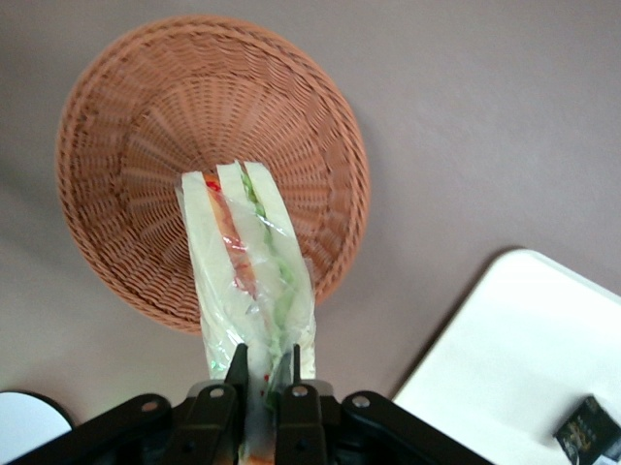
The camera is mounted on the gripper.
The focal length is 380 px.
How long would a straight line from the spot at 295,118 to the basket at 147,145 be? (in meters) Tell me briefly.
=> About 0.153 metres, straight-line.
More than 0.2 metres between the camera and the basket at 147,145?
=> yes
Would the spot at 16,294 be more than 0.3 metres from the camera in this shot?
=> yes
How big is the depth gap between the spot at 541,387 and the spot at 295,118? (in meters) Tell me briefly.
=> The spot at 541,387 sits 0.065 metres further back.
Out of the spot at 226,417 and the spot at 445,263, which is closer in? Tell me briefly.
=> That's the spot at 226,417.
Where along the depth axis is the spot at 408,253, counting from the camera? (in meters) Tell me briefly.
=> Somewhere near 0.399 metres.
